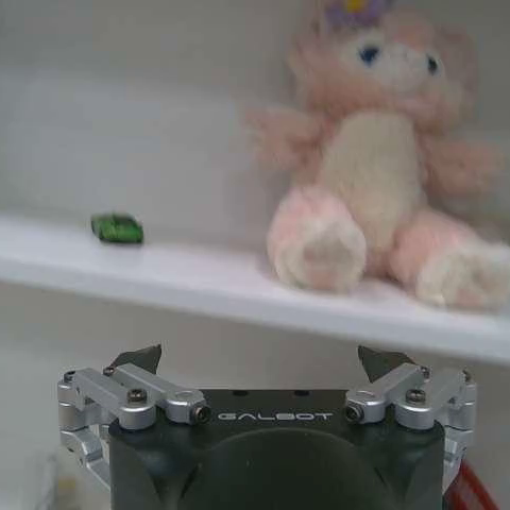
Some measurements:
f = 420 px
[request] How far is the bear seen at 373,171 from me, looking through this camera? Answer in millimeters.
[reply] 369 millimeters from the camera.
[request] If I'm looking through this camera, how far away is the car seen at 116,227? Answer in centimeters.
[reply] 37.8 centimeters from the camera.
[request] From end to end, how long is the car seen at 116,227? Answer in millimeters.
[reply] I'd put the car seen at 116,227 at 49 millimeters.
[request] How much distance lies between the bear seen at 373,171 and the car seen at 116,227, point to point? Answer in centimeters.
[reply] Just about 23.7 centimeters.
